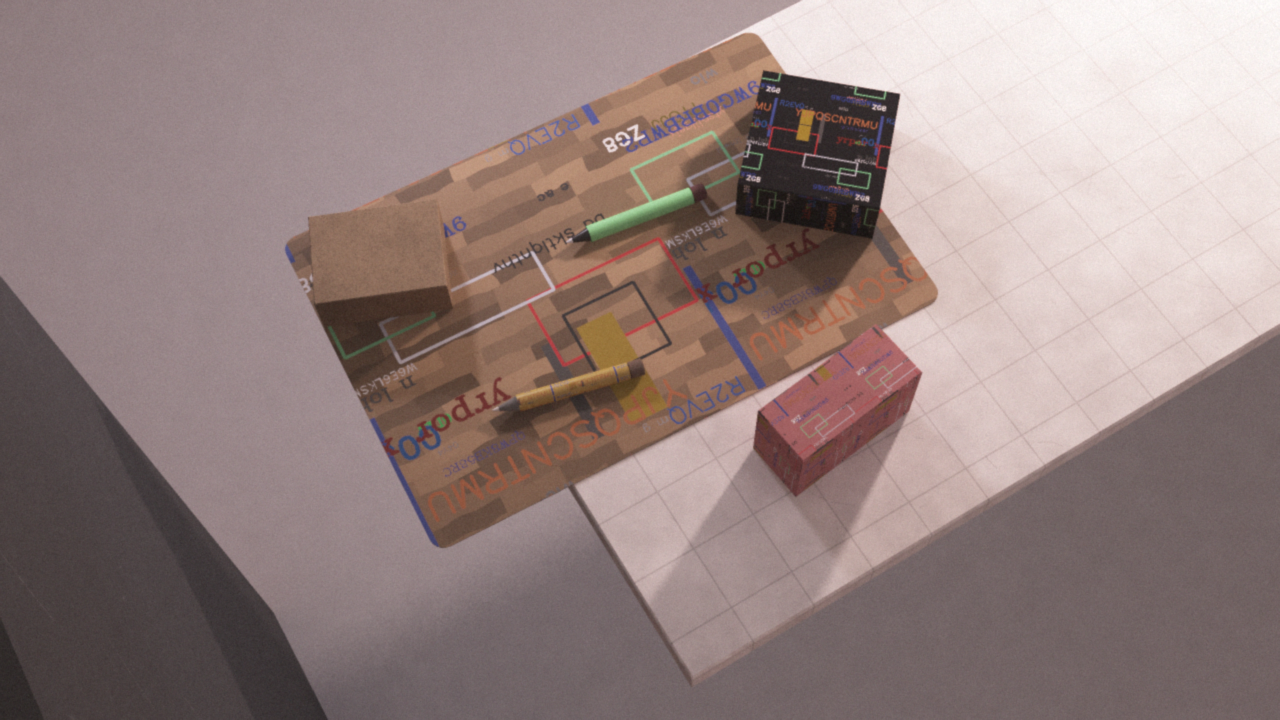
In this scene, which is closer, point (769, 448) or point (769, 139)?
point (769, 448)

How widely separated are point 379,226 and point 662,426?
30.0cm

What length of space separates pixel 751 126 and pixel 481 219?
0.833 ft

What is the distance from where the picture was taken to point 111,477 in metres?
1.210

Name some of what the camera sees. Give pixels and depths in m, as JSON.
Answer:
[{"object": "box", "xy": [379, 263], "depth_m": 1.322}]

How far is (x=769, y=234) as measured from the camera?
4.519ft

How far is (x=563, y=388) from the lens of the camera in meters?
1.300

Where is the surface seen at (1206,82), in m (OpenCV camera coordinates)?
(0.526, -0.258, 1.441)

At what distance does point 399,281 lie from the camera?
1.314 metres

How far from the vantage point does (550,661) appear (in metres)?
2.002

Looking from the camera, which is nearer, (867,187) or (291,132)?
(867,187)

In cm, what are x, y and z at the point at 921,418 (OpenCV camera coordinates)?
(23.6, 4.9, 130.0)

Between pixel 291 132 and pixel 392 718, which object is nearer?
pixel 392 718

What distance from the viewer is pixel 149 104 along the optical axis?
2.387 meters

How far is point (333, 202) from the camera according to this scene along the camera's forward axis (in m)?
2.306

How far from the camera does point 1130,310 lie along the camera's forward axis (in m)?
1.340

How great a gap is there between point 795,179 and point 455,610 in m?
0.926

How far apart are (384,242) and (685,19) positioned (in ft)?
4.022
